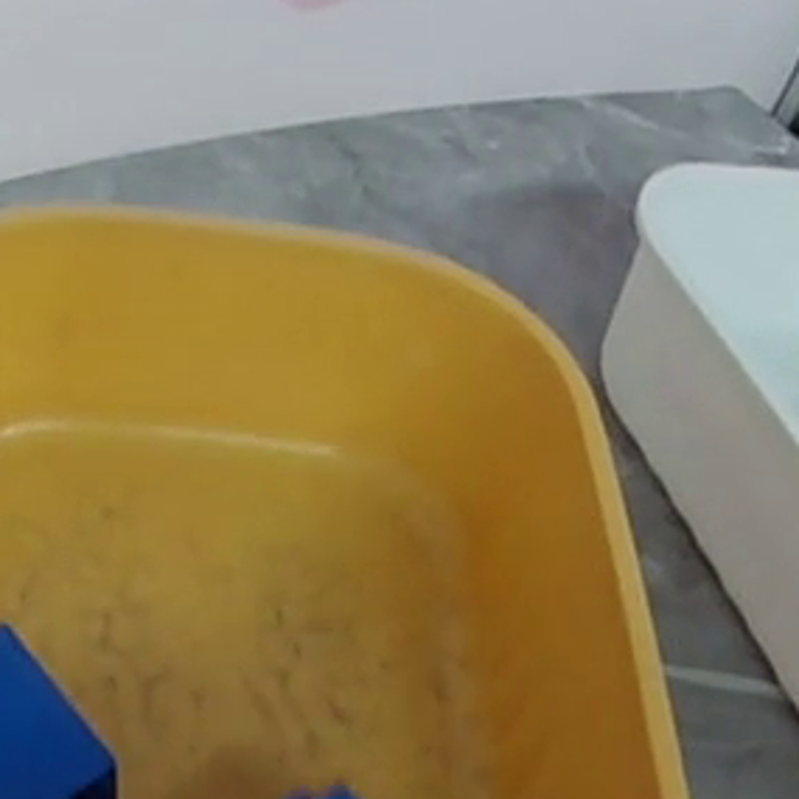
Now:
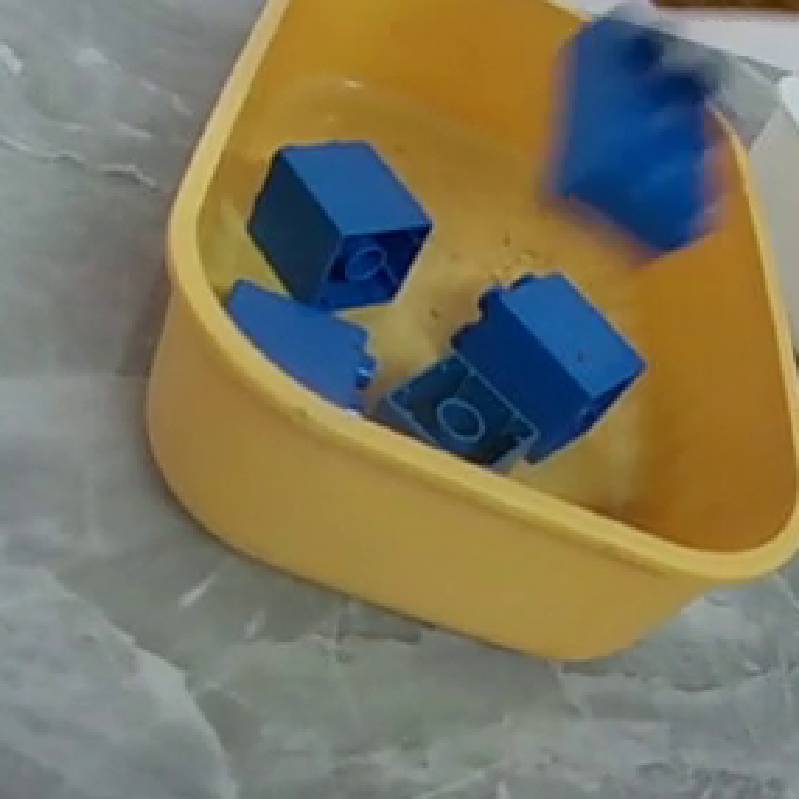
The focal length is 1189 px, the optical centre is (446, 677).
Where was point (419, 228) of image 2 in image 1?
[103, 776]
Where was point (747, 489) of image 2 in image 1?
out of view
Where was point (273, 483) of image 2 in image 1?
out of view
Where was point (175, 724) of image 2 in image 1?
out of view
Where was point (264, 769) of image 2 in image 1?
out of view
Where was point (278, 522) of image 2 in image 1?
out of view
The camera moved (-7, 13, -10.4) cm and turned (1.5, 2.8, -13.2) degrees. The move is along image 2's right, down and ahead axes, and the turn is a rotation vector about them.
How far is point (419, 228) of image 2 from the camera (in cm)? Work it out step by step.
Match in image 1: (103, 776)
Lens distortion: too large to triangulate
Estimated depth: about 31.0 cm
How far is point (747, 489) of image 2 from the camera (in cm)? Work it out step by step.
Match in image 1: out of view, so can't triangulate
Estimated depth: about 29.3 cm
